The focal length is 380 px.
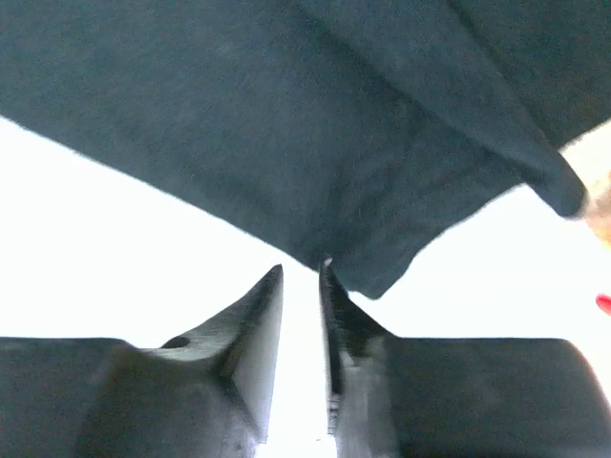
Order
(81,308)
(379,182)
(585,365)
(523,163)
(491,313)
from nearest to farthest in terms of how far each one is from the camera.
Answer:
(585,365), (523,163), (379,182), (81,308), (491,313)

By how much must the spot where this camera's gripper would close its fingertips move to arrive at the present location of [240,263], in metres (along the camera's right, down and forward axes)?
(-0.030, -0.001, 0.031)

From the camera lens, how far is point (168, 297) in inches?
7.78

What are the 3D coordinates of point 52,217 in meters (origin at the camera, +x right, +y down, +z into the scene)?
(-0.103, -0.004, 0.146)

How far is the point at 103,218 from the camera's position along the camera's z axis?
0.492 feet

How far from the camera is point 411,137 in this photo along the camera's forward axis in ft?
0.42

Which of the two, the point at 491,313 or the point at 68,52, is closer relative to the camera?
the point at 68,52

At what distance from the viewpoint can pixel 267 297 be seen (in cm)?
10.8

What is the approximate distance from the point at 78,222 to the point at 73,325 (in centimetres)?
9.5

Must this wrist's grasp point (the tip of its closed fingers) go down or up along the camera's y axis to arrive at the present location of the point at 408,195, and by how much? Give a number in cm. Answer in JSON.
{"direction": "up", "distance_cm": 3.1}

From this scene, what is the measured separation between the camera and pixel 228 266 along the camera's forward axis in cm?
18.1

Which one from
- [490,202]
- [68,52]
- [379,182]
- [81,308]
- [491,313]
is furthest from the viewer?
[491,313]

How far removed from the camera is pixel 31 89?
0.10 meters

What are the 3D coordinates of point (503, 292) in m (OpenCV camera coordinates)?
(0.116, 0.040, 0.227)

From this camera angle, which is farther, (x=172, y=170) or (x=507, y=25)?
(x=172, y=170)

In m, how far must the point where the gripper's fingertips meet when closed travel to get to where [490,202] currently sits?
0.09

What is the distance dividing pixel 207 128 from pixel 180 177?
0.076 feet

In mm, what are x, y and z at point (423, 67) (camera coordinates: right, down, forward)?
(29, -42, 98)

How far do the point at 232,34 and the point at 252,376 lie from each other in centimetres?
8.5

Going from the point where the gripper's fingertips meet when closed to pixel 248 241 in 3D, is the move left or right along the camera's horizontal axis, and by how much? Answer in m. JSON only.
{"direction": "left", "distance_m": 0.023}

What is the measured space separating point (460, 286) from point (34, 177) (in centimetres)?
20.9

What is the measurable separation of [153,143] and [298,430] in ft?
1.29

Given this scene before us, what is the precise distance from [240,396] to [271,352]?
0.137 feet

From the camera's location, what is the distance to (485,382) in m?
0.03

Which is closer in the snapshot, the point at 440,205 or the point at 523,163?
the point at 523,163

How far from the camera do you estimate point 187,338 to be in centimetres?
7.8

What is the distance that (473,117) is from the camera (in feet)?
0.36
